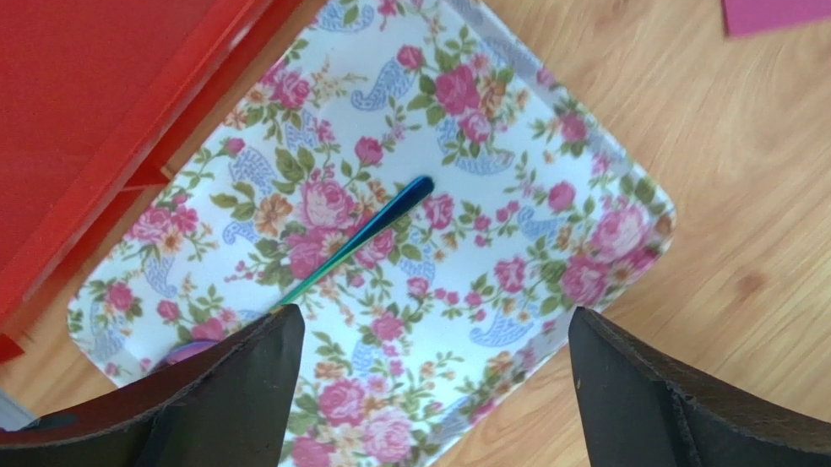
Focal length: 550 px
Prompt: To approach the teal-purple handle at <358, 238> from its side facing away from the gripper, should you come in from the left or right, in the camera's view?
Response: left

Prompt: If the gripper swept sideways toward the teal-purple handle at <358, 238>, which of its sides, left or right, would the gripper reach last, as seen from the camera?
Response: left

